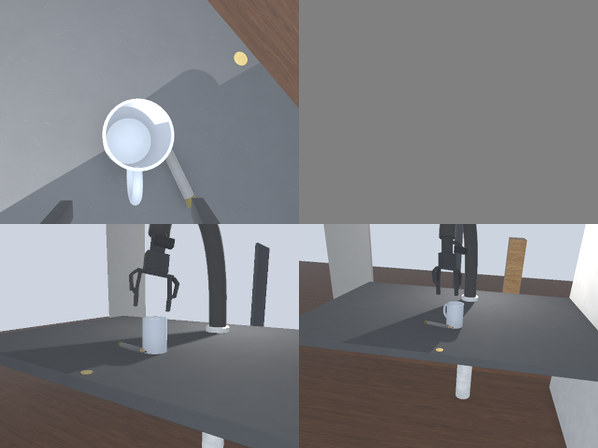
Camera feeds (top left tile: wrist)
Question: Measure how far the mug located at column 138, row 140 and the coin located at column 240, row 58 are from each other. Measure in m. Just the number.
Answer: 0.224

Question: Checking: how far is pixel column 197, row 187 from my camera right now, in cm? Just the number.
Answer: 28.3

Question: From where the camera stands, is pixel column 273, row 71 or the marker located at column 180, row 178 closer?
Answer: marker located at column 180, row 178

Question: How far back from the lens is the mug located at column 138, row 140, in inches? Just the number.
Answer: 10.8

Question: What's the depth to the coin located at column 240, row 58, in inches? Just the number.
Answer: 13.5

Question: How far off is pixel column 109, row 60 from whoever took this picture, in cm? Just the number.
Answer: 29.4

